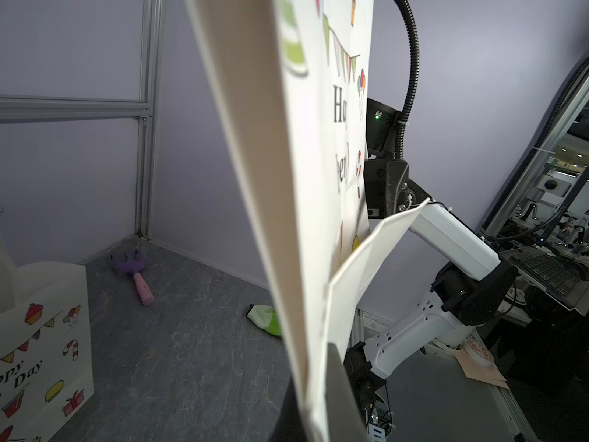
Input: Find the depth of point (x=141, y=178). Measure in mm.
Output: Measured from the camera, point (x=141, y=178) is 812 millimeters away.
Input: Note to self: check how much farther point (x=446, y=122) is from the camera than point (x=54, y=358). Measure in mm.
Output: Depth-wise, point (x=446, y=122) exceeds point (x=54, y=358) by 232 millimeters.
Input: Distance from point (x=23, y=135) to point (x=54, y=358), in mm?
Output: The vector from point (x=54, y=358) to point (x=23, y=135) has a length of 402 millimeters.
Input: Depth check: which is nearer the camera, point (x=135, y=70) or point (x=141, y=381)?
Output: In this photo, of point (x=135, y=70) and point (x=141, y=381), the one closer to the camera is point (x=141, y=381).
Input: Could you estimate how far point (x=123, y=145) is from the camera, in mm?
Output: The depth of point (x=123, y=145) is 721 millimeters.
